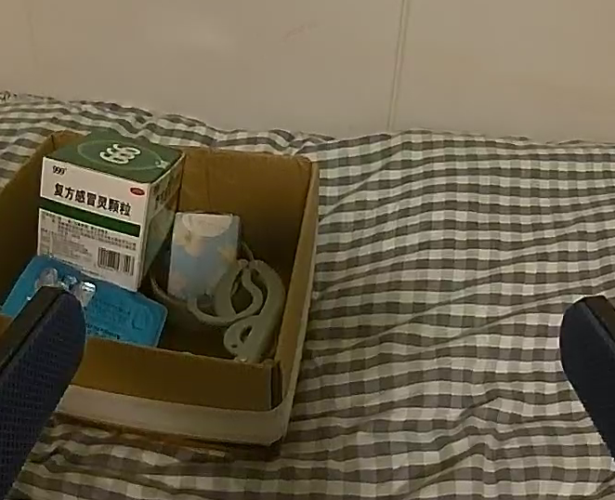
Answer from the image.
As the crow flies, the blue blister pack near 112,315 to the small pale blue tissue pack near 207,250 is 102 millimeters.
Looking through the camera, the green-and-white medicine carton near 103,208 is about 330 millimeters away.
The gingham bedspread near 512,250 lies at roughly 434 millimeters from the camera.
The z-distance from the camera to the small pale blue tissue pack near 207,250 is 412 millimeters.
When the surface at 257,27 and the blue blister pack near 112,315 are compared by camera distance, the farther is the surface at 257,27.
In camera coordinates, the surface at 497,191 has a depth of 463 millimeters.
The camera is separated from the surface at 420,75 by 519 millimeters.
The camera depth at the surface at 214,323 is 347 millimeters.
